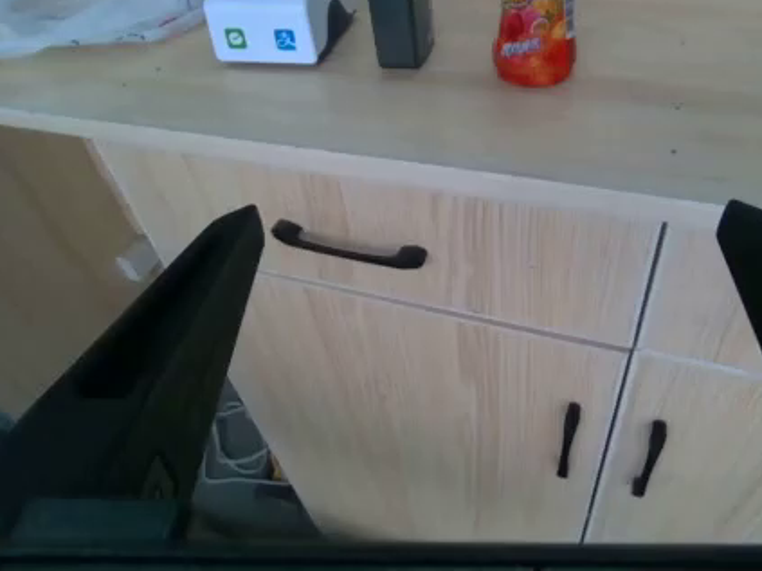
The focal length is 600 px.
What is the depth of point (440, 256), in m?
0.443
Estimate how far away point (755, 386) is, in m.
0.445
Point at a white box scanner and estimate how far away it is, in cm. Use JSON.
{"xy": [280, 6], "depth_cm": 47.4}
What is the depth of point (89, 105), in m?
0.492
